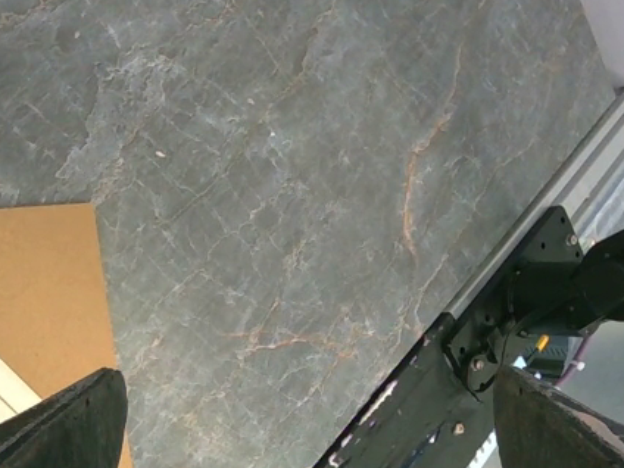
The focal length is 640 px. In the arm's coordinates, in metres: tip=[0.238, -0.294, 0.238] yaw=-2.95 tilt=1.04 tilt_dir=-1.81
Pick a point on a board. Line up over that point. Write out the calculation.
Board: pixel (5, 284)
Where the gripper would land: (62, 345)
Offset right in the picture ≈ -0.027 m
Offset up in the picture ≈ 0.032 m
Picture right, in the arm's axes = (cos(yaw), sin(yaw)) = (cos(-2.95), sin(-2.95)) = (-0.982, -0.190)
Picture up, in the arm's axes = (-sin(yaw), cos(yaw)) = (0.190, -0.982)
Move = offset right · picture right + offset up · picture up = -0.027 · (-0.982, -0.190) + 0.032 · (0.190, -0.982) = (0.033, -0.026) m
Target = tip + move = (0.238, -0.294) + (0.033, -0.026) = (0.271, -0.320) m
Length of the move = √(0.033² + (-0.026)²) = 0.042 m
Already lined up (within 0.02 m)? 0.042 ≥ 0.02, so no
